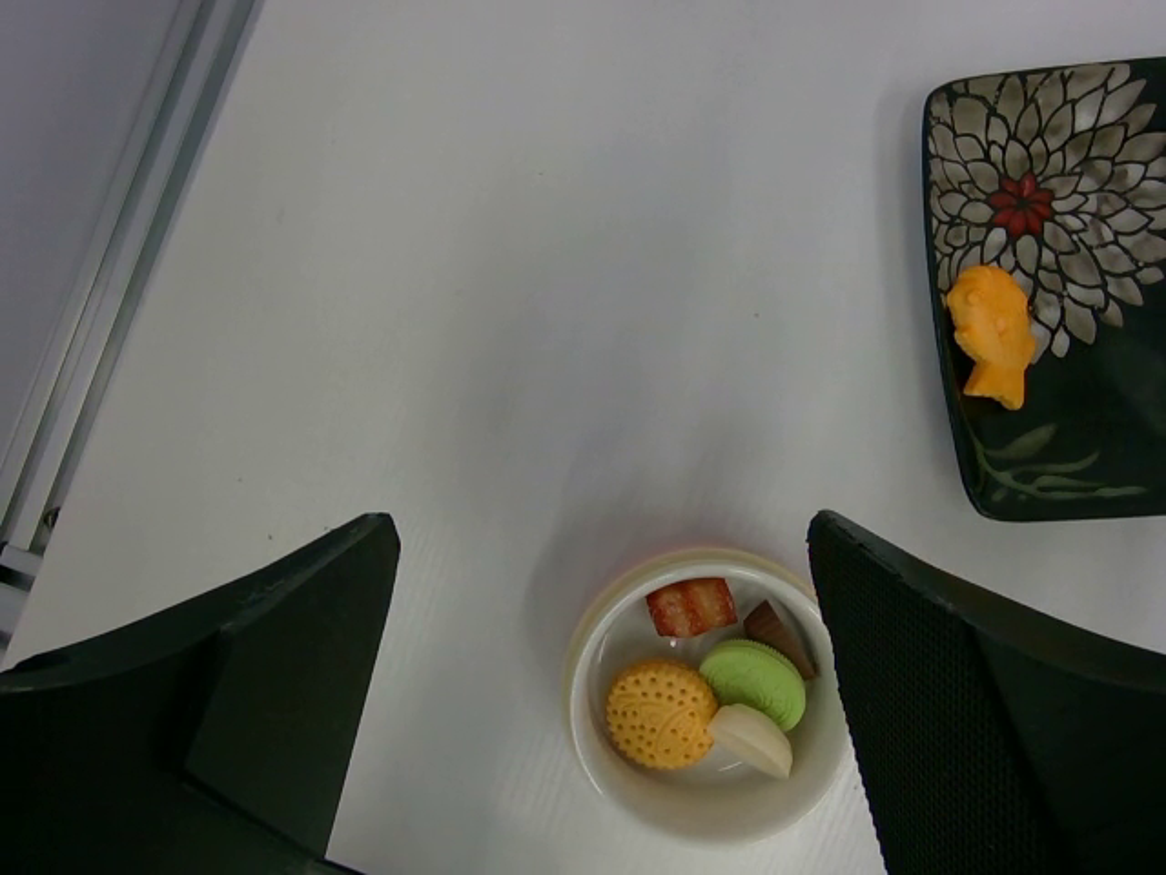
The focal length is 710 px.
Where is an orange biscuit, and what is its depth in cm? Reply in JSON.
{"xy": [660, 711], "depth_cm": 28.7}
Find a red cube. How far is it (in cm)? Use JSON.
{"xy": [693, 606], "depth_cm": 28.8}
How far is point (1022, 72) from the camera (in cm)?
30.0
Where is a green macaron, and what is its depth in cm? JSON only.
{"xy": [753, 682], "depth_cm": 28.1}
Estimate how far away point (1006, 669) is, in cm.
7.4
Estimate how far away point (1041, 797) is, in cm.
6.9
